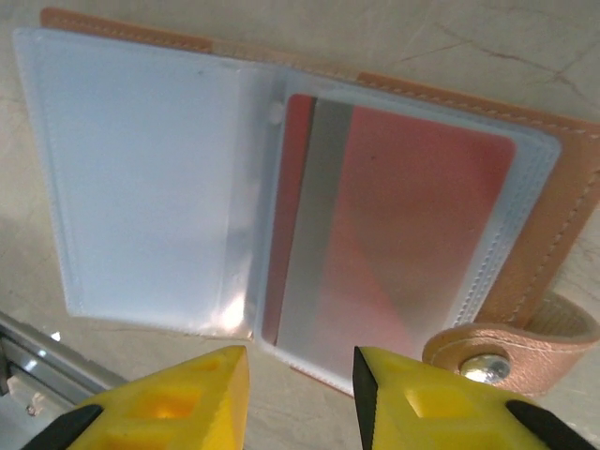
In this wrist-cam shot, is the card holder at [188, 199] on the left or the right side of the fingers? Tell me briefly.
To reach the card holder at [188, 199], the hand has to go left.
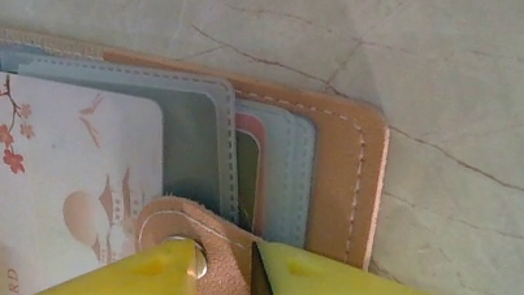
In this wrist-cam shot, is the white card on the left or the right side of the fingers? Tell me briefly.
To reach the white card, the hand has to go left.
